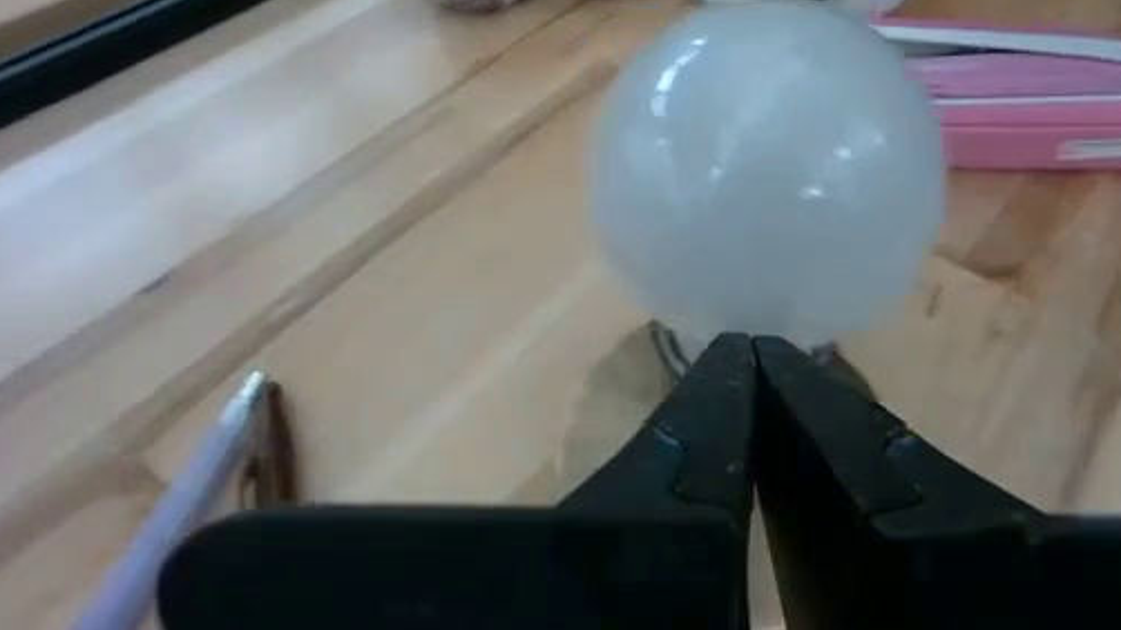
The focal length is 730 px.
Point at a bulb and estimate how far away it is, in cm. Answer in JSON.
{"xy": [767, 164], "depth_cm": 10.8}
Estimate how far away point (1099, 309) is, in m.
0.254
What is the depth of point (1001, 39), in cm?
31.1
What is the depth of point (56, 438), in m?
0.222
